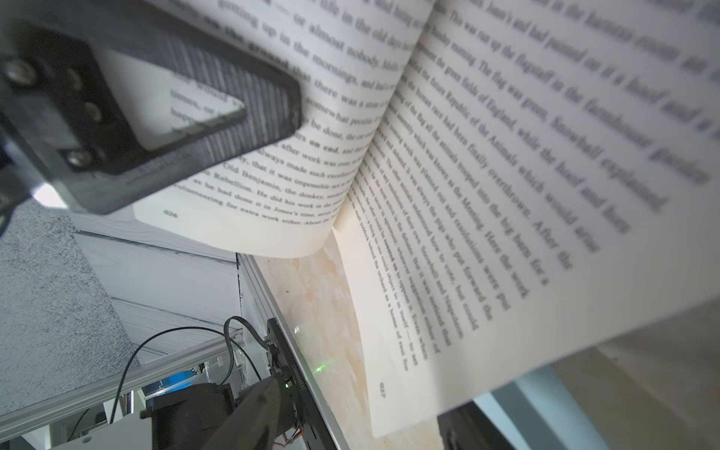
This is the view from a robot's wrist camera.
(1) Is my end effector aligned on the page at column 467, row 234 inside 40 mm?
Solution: no
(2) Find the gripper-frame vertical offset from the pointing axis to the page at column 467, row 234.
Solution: 1.7 in up.
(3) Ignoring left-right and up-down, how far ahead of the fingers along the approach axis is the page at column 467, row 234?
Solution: Approx. 1.0 in.
